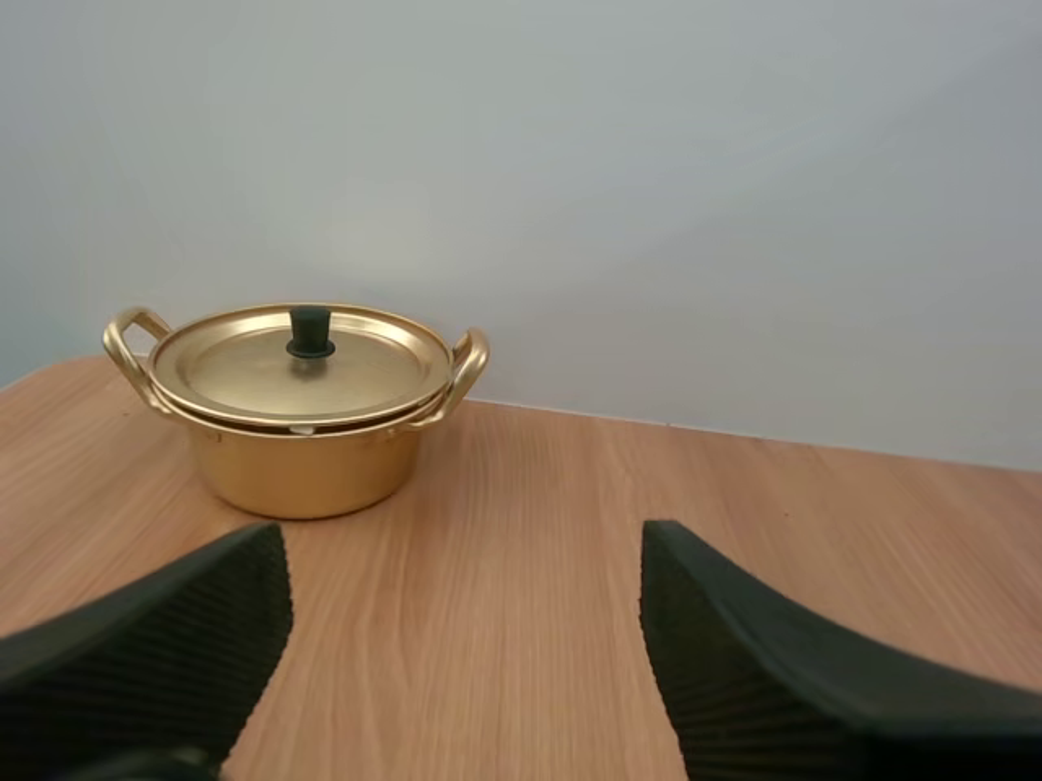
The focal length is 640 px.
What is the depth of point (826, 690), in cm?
6.0
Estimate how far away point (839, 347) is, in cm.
48.2
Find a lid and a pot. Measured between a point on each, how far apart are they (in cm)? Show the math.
Lid: pixel (246, 371), depth ~ 35.7 cm
Pot: pixel (302, 466), depth ~ 33.7 cm
Offset across the image ~ 6.4 cm
Depth offset = 35.7 - 33.7 = 2.0 cm
Straight-line distance = sqrt(offset across the image**2 + depth offset**2) = sqrt(6.4**2 + 2.0**2) = 6.7 cm
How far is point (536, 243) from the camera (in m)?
0.46
